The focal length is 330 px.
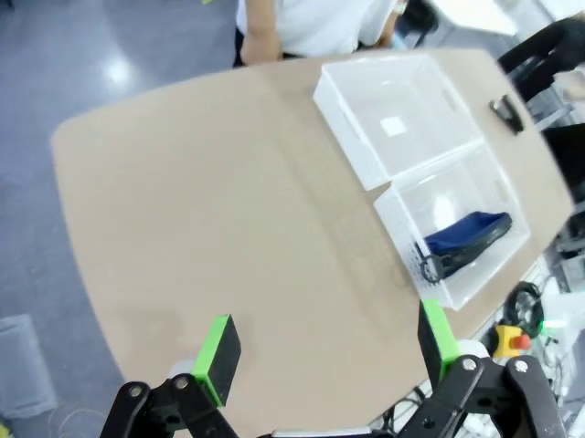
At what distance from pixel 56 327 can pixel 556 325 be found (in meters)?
1.705

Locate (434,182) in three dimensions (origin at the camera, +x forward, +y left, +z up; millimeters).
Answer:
(584, -266, 78)

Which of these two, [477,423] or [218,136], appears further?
[477,423]

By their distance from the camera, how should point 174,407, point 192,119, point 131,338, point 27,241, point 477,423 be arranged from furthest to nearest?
point 27,241, point 477,423, point 192,119, point 131,338, point 174,407

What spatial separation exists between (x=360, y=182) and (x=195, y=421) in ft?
1.607

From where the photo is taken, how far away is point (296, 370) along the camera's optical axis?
41.4cm

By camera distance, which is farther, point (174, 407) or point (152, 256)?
point (152, 256)

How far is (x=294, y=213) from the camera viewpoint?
1.573 feet

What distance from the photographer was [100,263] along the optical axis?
0.374 meters

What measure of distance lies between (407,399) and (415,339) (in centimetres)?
20.5

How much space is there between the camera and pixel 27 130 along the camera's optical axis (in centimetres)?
118.2

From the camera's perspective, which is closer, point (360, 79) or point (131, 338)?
point (131, 338)

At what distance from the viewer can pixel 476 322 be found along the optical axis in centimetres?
53.2

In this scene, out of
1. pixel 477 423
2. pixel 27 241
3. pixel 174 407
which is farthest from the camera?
pixel 27 241

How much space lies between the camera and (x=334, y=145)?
536 millimetres

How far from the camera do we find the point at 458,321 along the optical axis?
519mm

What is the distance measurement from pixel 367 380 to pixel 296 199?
0.289 m

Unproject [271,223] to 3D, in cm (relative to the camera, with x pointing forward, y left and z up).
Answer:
(46.4, 3.0, 0.2)

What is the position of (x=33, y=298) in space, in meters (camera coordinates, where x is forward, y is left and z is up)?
(1.015, 1.045, -0.299)

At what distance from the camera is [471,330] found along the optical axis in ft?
1.715

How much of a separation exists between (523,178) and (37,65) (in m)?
2.214

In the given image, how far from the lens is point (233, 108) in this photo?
498mm

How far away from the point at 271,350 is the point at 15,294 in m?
1.258
